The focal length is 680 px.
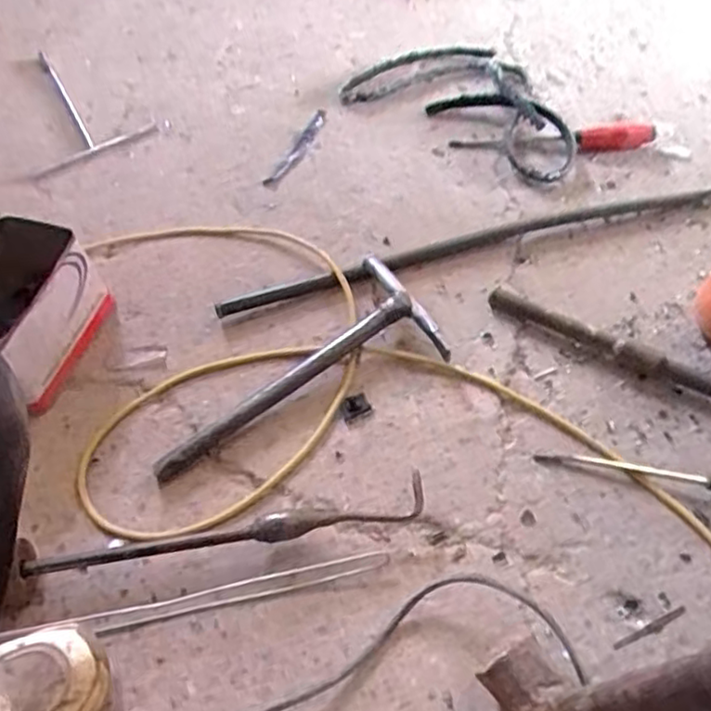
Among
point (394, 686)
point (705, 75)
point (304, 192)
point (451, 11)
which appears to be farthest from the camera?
point (451, 11)

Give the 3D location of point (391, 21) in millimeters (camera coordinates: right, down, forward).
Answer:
(59, -547, 1115)

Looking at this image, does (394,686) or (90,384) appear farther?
(90,384)

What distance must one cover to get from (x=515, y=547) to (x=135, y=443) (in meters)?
0.39

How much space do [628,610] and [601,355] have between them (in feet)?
0.86

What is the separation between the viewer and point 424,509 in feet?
2.04

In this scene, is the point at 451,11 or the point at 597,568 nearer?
the point at 597,568

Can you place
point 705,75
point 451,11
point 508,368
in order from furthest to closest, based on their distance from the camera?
point 451,11 → point 705,75 → point 508,368

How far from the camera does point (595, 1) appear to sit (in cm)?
110.8

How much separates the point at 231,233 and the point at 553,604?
1.812 ft

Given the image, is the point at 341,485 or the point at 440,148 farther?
the point at 440,148

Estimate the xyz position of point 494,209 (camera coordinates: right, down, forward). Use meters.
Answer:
(0.174, -0.183, 0.852)

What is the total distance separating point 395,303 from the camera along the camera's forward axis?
0.72 meters

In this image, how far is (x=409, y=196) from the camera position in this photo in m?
0.88

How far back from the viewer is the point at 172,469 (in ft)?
2.17

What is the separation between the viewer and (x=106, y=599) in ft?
1.97

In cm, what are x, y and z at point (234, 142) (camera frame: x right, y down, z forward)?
(-16.8, -29.6, 94.4)

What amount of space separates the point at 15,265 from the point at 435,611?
1.889ft

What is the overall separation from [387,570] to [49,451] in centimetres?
36.8

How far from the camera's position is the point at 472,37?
1.11m

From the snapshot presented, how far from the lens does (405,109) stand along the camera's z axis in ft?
3.21

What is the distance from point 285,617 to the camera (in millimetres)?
577
